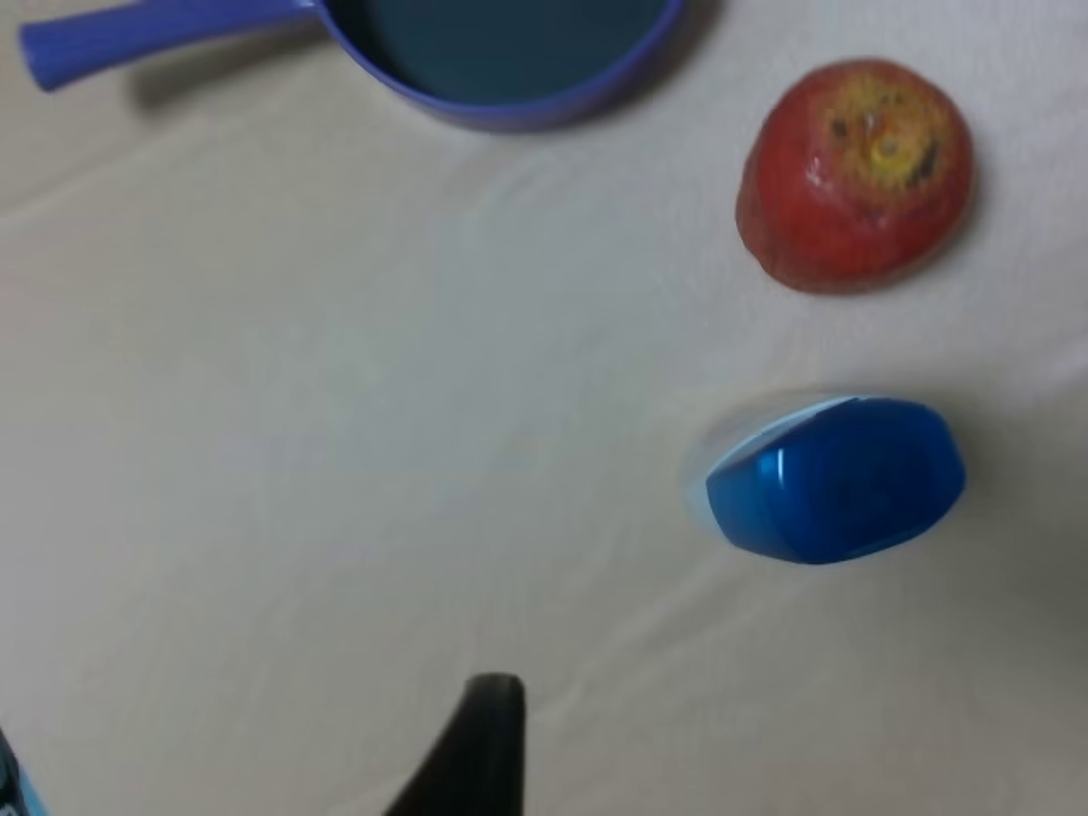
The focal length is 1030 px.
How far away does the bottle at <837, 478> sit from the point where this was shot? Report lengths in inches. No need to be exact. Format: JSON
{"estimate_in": 9}
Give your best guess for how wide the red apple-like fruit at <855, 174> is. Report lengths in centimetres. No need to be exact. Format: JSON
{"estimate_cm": 7}
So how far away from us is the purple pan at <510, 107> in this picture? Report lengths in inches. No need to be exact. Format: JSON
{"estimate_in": 14}
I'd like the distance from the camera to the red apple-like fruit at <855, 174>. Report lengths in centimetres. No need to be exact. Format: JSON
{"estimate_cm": 32}
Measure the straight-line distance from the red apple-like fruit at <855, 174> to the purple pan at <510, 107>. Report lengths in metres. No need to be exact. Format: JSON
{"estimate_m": 0.12}
